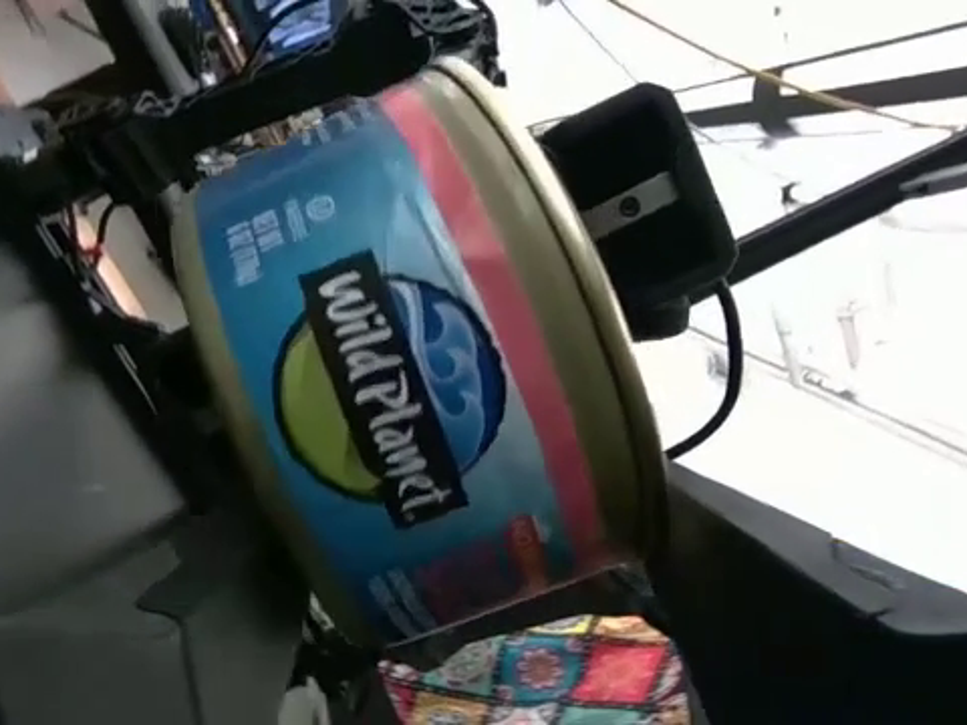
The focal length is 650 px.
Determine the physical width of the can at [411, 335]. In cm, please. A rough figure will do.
Around 5 centimetres across.
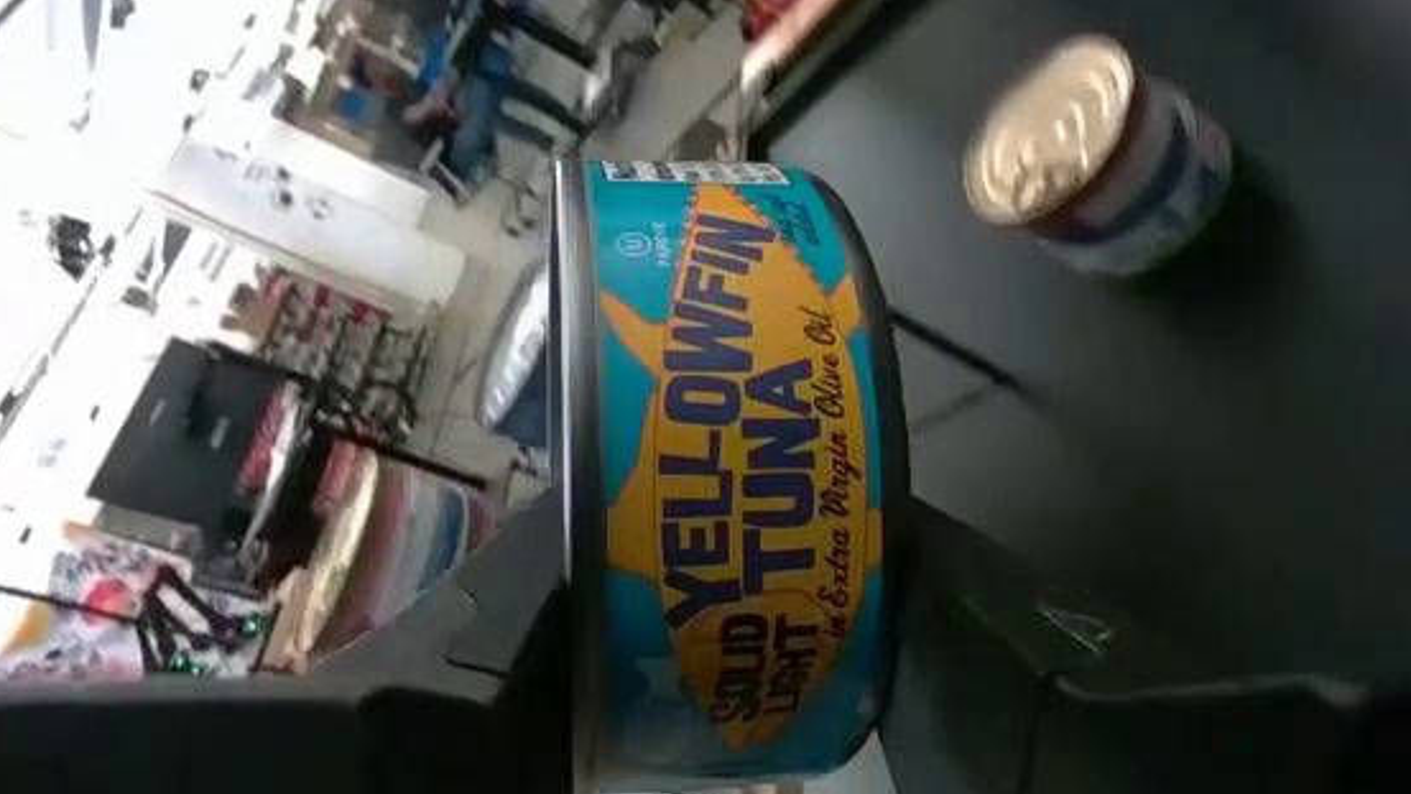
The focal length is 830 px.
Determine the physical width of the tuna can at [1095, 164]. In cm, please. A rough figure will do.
Around 11 centimetres across.
